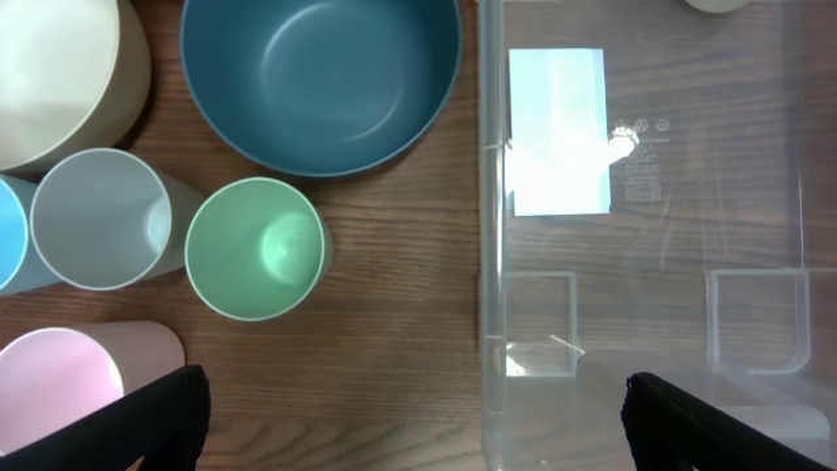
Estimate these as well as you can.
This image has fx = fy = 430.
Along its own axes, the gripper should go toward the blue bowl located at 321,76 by 7.4 centimeters to the left and 4.1 centimeters up.
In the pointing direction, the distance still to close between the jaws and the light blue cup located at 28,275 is 13.0 centimeters.
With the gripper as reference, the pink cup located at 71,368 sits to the left.
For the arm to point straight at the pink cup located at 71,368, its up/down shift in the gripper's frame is 12.3 centimeters down.
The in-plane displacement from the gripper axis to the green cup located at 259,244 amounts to 11.6 centimeters to the left and 6.6 centimeters down.
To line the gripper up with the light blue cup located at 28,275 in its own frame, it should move 21.9 centimeters to the left and 5.0 centimeters down.
